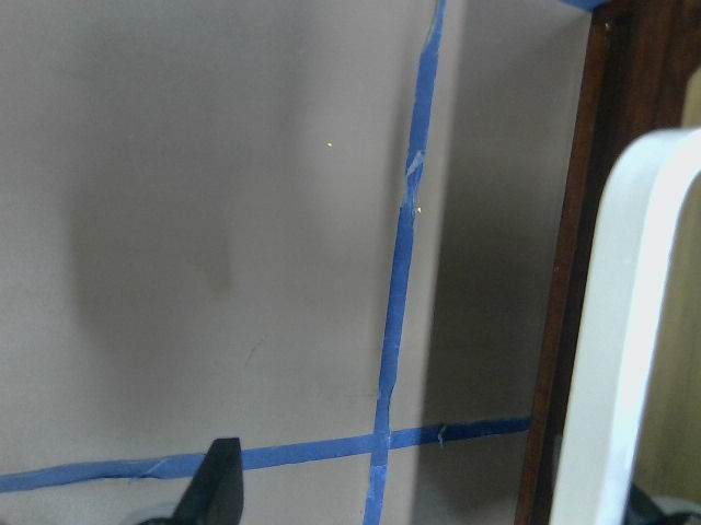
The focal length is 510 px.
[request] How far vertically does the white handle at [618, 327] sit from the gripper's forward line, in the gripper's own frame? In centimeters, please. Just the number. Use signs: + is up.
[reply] 4.2
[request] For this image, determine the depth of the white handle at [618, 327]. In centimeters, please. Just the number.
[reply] 14.2
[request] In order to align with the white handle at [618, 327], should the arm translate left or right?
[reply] right
